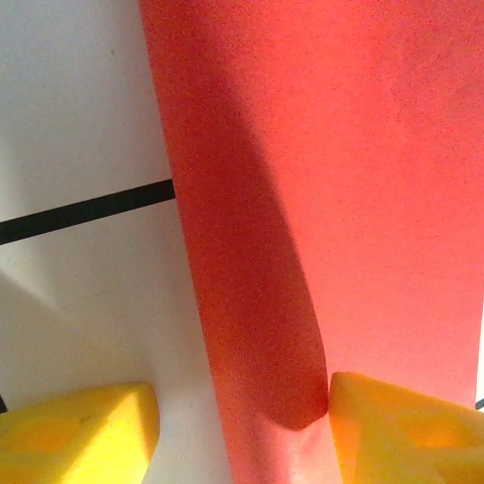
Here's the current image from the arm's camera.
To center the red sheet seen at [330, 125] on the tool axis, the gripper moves 2cm to the right and 6cm up.
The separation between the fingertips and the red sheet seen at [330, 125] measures 6cm.
